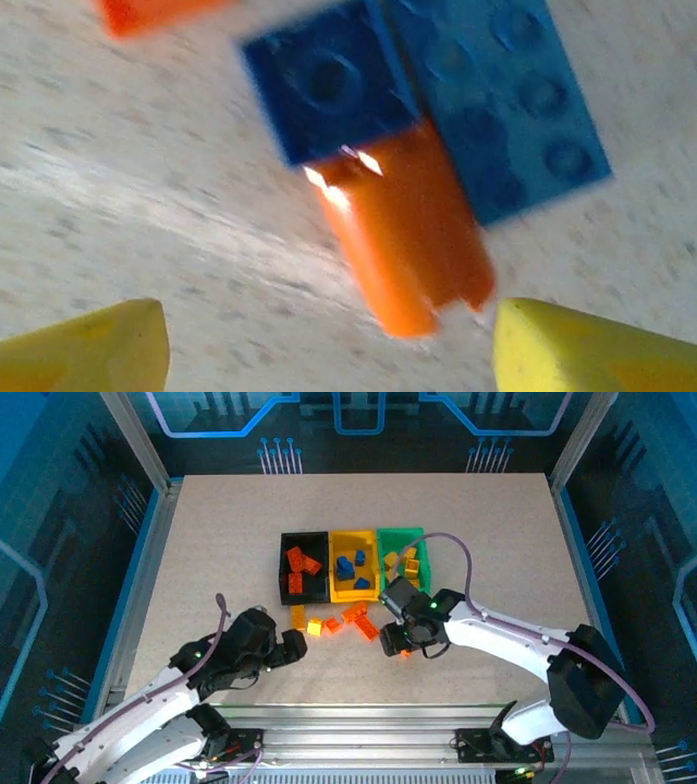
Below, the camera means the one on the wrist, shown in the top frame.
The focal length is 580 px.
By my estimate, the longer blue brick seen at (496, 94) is 125 millimetres from the camera.
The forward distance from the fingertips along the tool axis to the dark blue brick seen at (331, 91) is 49 millimetres.
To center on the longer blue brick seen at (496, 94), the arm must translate right.
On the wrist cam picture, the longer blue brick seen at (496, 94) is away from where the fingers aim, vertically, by 21 millimetres up.
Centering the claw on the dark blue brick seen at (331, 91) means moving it 1 millimetre right and 20 millimetres up.
